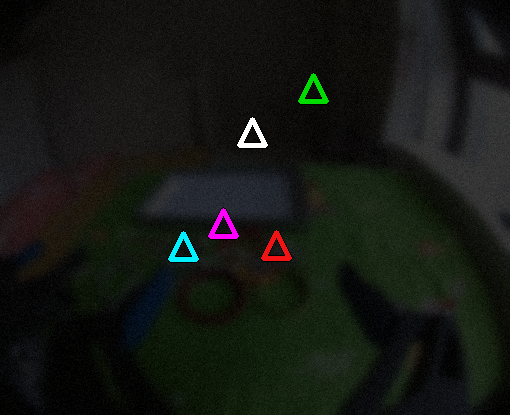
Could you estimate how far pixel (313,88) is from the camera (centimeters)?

91.3

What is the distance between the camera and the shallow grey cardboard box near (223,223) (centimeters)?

28.8

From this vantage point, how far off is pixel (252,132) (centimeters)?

109.5

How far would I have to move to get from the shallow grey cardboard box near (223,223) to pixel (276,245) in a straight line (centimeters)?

8.4

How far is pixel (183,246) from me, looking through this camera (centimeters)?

24.9

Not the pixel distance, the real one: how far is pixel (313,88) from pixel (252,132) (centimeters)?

44.6

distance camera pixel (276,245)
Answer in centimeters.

26.5

